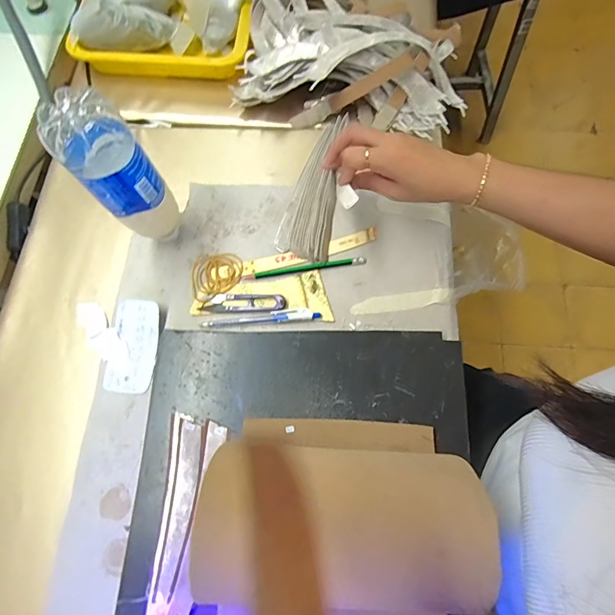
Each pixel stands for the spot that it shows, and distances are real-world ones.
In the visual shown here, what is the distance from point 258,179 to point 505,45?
1.261m

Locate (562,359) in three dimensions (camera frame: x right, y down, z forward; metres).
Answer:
(0.755, 0.154, 1.206)

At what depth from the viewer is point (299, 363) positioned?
40.5 cm

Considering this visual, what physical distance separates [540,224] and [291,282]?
0.864ft

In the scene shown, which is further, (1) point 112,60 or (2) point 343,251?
(1) point 112,60

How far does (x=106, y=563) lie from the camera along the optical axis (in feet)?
1.296

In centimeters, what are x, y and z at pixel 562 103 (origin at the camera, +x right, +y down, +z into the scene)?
(93.4, -74.8, 149.5)

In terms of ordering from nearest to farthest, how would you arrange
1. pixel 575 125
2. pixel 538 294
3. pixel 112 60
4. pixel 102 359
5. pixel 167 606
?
1. pixel 167 606
2. pixel 102 359
3. pixel 112 60
4. pixel 538 294
5. pixel 575 125

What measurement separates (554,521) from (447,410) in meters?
0.157

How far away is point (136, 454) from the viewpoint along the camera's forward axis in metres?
0.424

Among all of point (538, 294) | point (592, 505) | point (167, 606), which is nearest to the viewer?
point (592, 505)

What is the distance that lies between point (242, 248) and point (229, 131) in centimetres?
19.1

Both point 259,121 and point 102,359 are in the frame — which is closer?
point 102,359

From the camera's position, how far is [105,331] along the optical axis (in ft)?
1.530

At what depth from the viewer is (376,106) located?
1.805 ft

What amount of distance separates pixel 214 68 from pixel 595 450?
0.612 m

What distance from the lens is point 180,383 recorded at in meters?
0.402

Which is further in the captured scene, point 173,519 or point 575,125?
point 575,125

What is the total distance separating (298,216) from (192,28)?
343mm

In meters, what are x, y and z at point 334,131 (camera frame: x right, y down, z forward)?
(0.035, -0.225, 0.520)

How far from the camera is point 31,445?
17.00 inches

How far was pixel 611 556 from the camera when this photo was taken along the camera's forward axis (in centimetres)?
20.2

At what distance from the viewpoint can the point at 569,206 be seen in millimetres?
374
